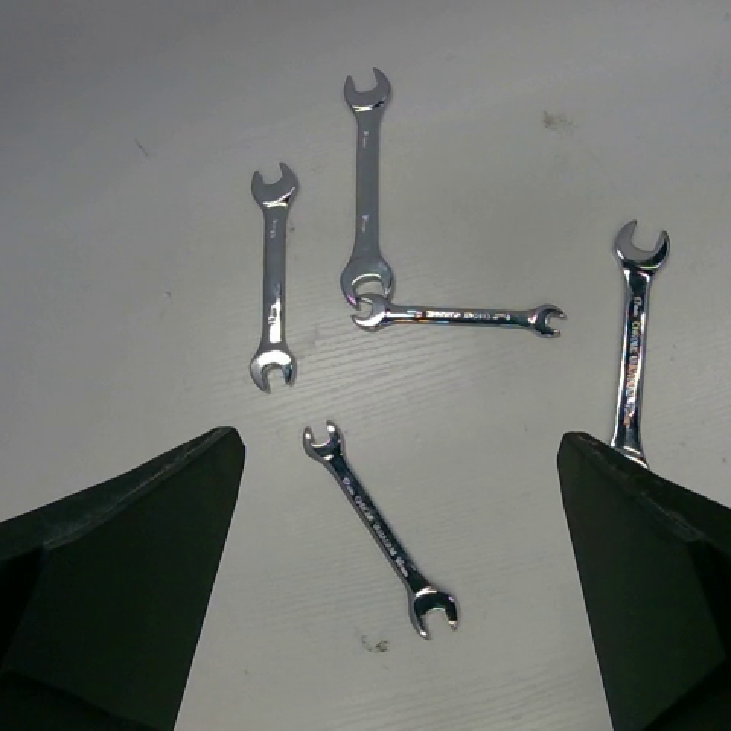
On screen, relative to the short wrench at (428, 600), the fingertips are higher.
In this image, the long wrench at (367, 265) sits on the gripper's left.
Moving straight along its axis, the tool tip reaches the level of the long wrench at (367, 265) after 8.8 in.
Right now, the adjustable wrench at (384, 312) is 9.7 in from the gripper tips.
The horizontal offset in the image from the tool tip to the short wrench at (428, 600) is 0.4 in to the right.
